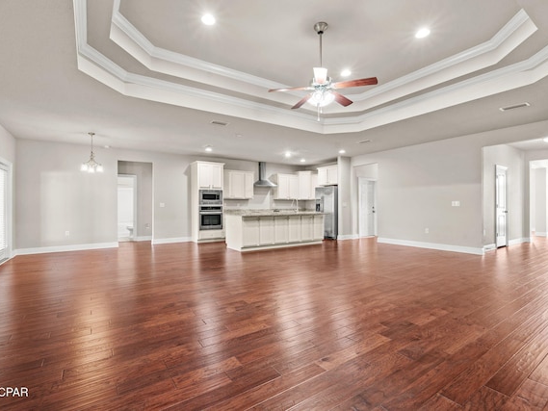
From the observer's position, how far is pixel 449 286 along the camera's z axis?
3.87 m

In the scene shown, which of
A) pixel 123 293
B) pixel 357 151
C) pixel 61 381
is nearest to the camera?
pixel 61 381

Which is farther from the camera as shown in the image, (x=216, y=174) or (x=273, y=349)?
(x=216, y=174)

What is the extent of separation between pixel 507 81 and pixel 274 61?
10.3ft

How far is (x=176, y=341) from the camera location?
228 cm

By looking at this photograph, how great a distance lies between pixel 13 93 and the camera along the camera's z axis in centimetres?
376

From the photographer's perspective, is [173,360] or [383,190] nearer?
[173,360]

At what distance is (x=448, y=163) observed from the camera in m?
6.82

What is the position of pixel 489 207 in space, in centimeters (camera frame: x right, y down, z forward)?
(515, 5, 684)

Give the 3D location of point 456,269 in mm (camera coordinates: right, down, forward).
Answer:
(3114, 1090, 4891)

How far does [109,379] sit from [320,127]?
538 centimetres

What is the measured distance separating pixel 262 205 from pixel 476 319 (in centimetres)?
788

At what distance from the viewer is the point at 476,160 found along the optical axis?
6.35 m

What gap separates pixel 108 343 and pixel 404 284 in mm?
3581

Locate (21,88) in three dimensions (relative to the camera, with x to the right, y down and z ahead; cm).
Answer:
(-331, -154, 358)

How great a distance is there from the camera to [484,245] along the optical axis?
658 cm

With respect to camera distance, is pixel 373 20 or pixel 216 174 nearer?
pixel 373 20

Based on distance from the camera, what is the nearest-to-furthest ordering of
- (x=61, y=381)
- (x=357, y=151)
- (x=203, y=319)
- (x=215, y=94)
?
1. (x=61, y=381)
2. (x=203, y=319)
3. (x=215, y=94)
4. (x=357, y=151)

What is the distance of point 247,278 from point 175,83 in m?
3.07

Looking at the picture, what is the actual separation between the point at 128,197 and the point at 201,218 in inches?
241

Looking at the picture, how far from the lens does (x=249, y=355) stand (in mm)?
2058

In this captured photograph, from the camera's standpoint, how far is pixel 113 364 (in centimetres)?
193

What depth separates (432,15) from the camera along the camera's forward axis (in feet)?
9.79
